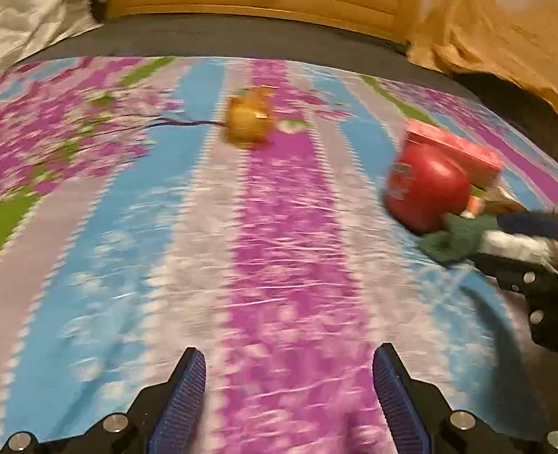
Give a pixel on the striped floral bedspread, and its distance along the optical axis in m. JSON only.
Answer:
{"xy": [118, 264], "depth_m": 0.187}

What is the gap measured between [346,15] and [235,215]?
5.218 ft

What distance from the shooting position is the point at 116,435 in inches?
2.52

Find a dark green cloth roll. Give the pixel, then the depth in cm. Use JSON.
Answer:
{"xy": [454, 242], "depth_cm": 22.8}

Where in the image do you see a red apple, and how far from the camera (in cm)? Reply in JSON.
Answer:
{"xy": [426, 191], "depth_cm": 25.4}

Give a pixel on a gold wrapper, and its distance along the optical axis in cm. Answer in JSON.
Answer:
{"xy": [251, 123], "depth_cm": 34.1}

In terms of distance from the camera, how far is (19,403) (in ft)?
0.36

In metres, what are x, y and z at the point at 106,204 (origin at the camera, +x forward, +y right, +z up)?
(0.234, -0.127, 0.019)

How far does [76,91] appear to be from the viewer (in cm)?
44.9

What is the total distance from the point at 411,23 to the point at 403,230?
1.64 m

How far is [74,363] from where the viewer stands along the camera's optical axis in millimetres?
132

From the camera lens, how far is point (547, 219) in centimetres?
15.6

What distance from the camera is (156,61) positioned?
629 millimetres

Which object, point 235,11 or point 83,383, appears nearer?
point 83,383

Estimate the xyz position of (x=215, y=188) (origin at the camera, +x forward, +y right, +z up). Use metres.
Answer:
(0.268, -0.050, 0.031)

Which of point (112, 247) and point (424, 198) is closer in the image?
point (112, 247)

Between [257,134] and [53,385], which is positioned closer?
[53,385]

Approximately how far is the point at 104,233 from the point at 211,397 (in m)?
0.13

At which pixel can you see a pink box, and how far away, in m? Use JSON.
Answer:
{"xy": [463, 151], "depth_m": 0.374}

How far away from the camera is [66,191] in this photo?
0.24m

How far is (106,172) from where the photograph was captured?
0.893 feet

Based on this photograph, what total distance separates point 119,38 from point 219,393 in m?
1.10
